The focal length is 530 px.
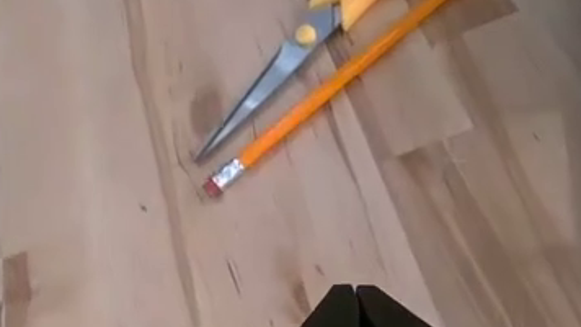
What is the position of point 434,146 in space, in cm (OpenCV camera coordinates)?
(6.0, -0.7, 21.8)

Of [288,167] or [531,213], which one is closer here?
[531,213]

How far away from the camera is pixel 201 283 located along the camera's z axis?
0.694ft

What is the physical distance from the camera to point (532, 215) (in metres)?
0.193

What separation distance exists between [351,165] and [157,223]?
8.7 cm

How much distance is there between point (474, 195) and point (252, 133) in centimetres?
10.1

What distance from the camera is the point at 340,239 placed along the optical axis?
20.7 cm

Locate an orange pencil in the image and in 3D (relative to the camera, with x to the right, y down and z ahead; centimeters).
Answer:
(341, 74), at (2.3, -3.9, 24.3)

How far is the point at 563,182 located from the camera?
0.197 m

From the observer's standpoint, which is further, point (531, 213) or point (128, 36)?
point (128, 36)

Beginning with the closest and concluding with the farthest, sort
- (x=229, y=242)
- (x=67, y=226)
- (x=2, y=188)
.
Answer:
1. (x=229, y=242)
2. (x=67, y=226)
3. (x=2, y=188)

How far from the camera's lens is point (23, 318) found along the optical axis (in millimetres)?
224

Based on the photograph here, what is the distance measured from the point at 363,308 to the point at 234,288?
0.408 ft

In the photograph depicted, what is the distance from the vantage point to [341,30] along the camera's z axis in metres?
0.262

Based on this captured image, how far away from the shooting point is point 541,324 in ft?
0.568

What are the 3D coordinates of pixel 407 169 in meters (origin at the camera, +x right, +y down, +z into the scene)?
(0.048, 0.003, 0.216)

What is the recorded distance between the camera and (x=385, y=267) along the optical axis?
19.7 cm

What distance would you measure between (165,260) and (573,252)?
15.8cm
